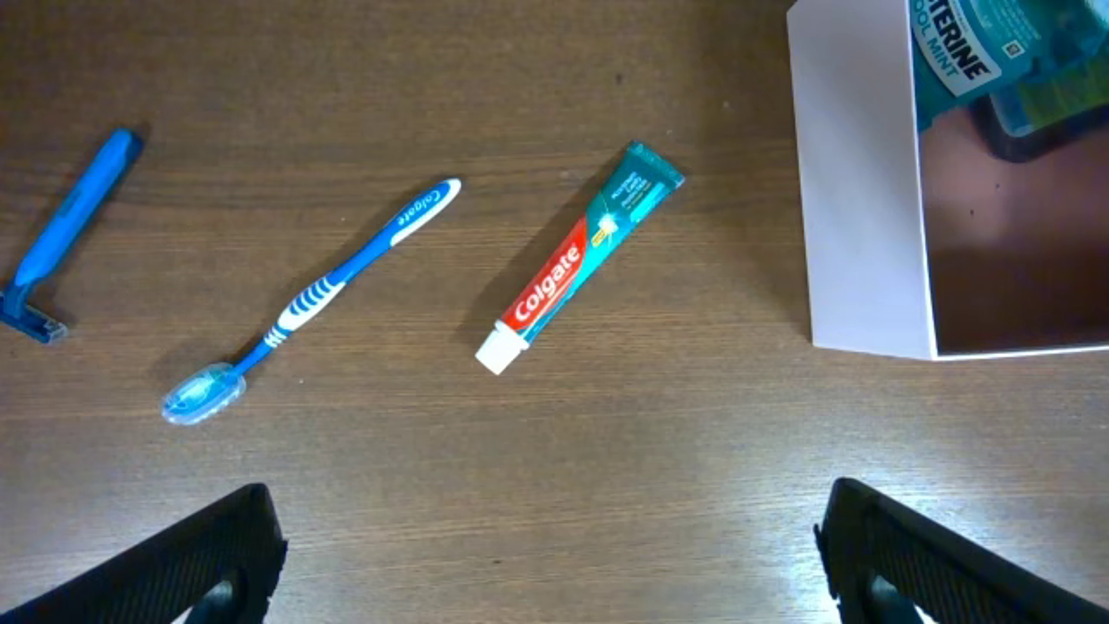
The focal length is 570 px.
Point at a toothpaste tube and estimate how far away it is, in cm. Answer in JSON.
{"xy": [645, 181], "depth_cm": 29.9}
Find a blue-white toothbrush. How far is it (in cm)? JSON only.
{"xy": [210, 390], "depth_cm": 28.0}
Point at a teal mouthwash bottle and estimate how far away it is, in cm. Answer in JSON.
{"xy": [992, 42], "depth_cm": 21.3}
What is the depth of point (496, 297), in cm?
30.4
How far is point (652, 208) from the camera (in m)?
0.31
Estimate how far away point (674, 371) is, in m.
0.31
